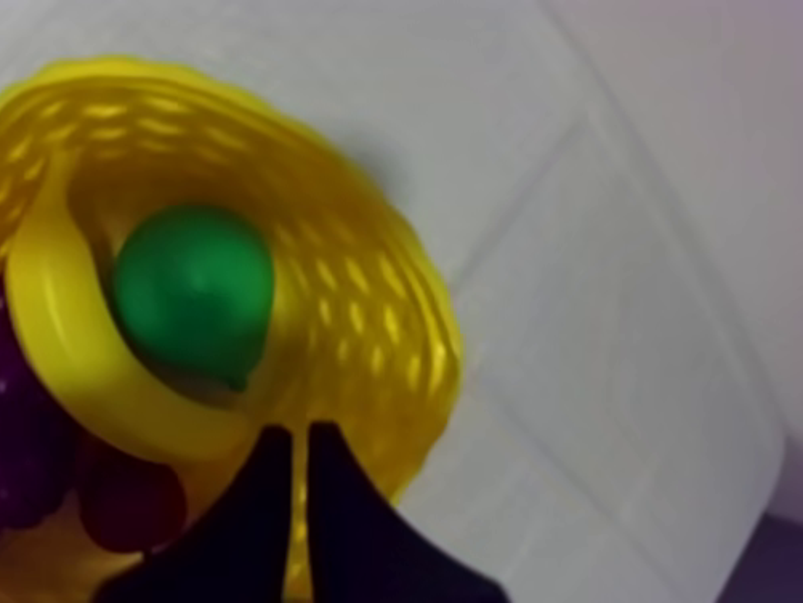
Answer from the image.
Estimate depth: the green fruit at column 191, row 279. That's 21.2 cm.
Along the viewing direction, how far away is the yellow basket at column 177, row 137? 18.5 cm from the camera.
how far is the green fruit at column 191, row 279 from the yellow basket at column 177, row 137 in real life Close to 5.1 cm.
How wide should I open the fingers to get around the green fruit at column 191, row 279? Roughly 6.0 cm.
